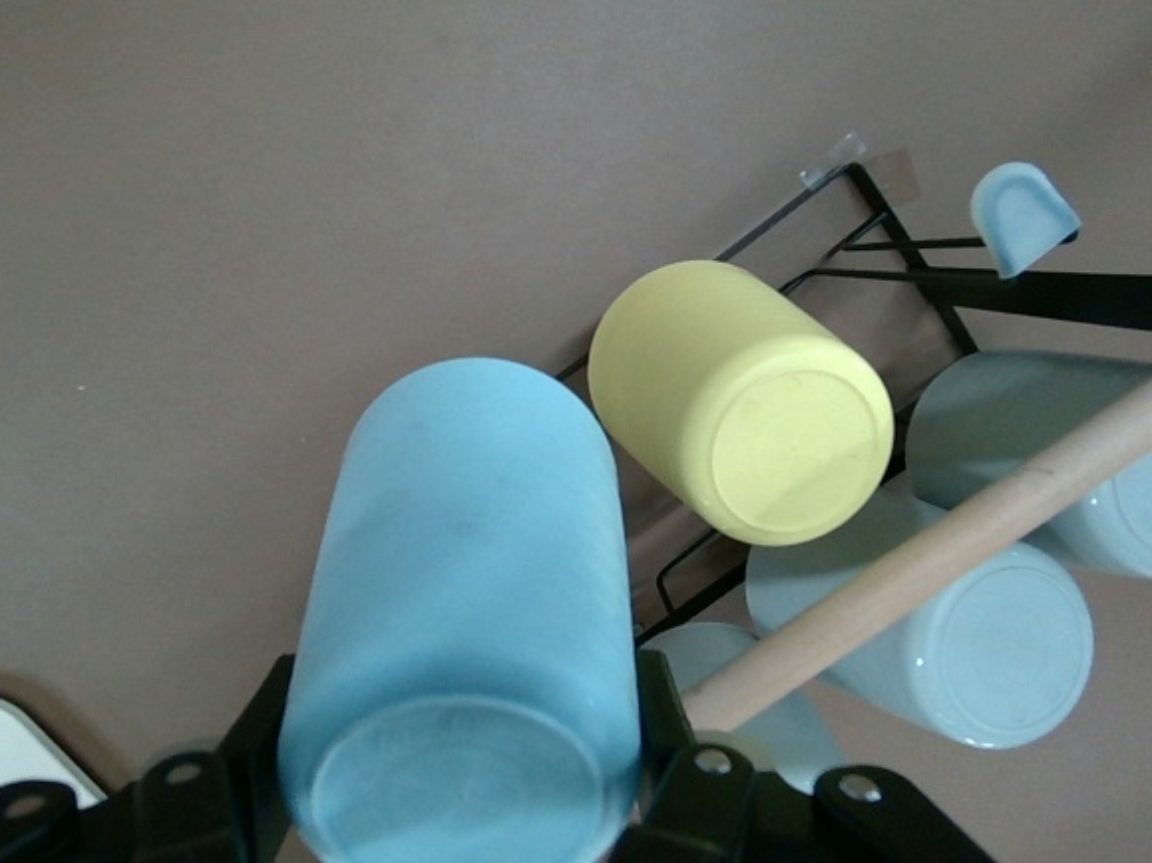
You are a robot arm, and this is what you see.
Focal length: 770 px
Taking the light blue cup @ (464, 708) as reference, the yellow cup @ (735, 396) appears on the right side in the photo.
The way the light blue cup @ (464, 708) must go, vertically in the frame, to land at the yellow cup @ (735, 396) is up.
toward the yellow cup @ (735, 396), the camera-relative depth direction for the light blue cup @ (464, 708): farther
